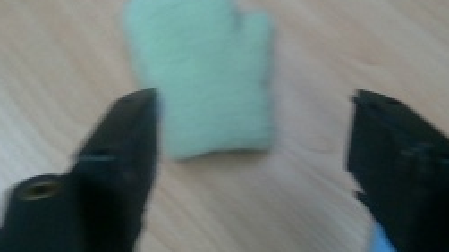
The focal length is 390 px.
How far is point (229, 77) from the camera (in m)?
0.217
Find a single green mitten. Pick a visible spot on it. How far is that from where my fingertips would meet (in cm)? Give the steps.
Where the fingertips would meet: at (246, 124), depth ≈ 11.2 cm
Single green mitten: at (203, 72), depth ≈ 21.8 cm
Ahead = object depth - fingertip depth = 21.8 - 11.2 = 10.6 cm
Right of the fingertips ≈ -1.6 cm
Down from the fingertips ≈ -2.3 cm
Distance = √(ahead² + right² + down²) = √(10.6² + (-1.6)² + (-2.3)²) = 11.0 cm
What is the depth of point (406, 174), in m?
0.075
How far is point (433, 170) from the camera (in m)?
0.069
